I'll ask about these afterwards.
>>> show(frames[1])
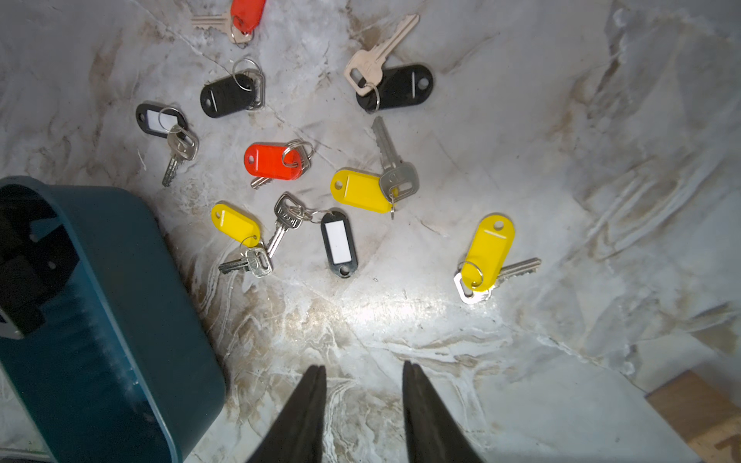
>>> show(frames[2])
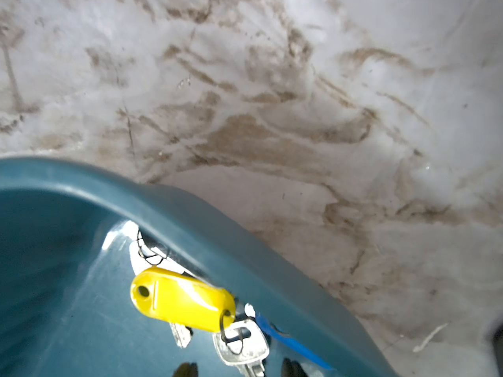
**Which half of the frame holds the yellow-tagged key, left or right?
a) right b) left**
b

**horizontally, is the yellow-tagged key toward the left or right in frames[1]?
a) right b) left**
b

